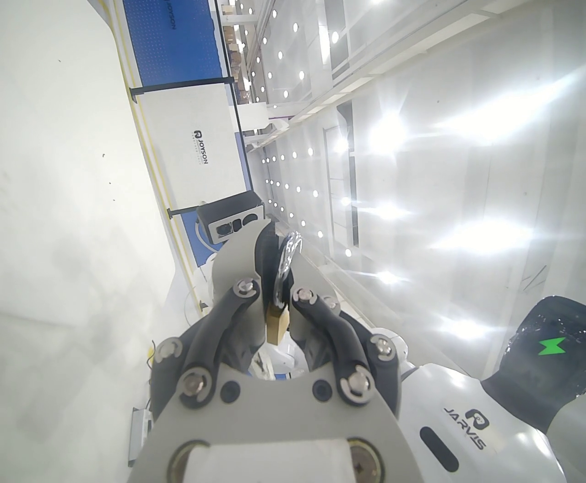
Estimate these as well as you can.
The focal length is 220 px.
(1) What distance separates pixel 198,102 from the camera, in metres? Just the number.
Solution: 2.58
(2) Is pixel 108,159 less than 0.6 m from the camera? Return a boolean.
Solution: true
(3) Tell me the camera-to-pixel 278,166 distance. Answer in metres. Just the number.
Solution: 7.24
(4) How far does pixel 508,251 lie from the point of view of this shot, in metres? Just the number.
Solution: 3.03
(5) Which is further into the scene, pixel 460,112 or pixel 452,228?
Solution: pixel 452,228
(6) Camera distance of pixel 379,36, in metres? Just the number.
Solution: 3.36
